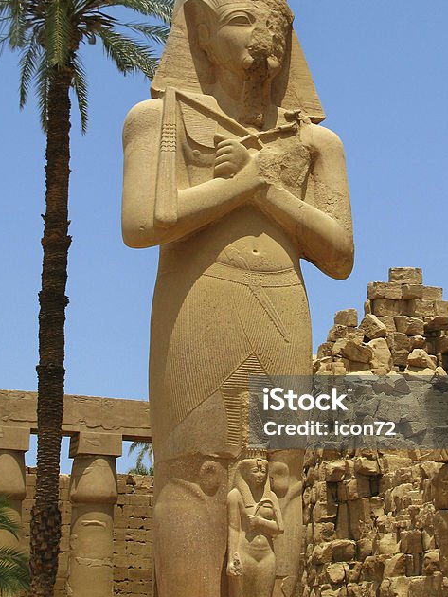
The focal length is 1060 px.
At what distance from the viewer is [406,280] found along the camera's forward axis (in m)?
13.8

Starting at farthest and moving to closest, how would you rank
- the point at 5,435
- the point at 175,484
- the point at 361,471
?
the point at 5,435, the point at 361,471, the point at 175,484

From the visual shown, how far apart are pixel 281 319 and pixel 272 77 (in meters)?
1.06

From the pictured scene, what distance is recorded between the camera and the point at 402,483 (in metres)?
10.9

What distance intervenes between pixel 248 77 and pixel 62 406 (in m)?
8.79

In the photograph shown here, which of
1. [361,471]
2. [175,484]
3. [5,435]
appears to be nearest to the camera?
[175,484]

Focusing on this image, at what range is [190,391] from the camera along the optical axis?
3.97 meters

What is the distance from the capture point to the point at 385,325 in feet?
43.5

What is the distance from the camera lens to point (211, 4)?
4.34 m

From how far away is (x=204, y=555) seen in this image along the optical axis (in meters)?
3.86

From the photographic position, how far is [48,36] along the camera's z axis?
41.9 ft

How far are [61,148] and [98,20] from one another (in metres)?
1.92

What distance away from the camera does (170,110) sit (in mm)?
4282

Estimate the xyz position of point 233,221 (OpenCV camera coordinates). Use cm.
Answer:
(4, -31, 424)

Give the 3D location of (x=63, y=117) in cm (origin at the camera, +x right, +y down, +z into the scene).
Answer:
(-195, -220, 1298)

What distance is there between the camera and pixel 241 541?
387 cm

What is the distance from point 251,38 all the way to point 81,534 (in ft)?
43.6

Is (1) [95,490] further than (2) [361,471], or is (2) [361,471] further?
(1) [95,490]

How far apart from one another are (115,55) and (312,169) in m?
9.74

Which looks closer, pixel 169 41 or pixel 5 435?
pixel 169 41

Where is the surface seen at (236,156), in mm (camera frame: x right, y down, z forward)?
(49, -565, 4227)

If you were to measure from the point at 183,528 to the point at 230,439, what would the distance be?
1.18 feet

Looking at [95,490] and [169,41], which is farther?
[95,490]
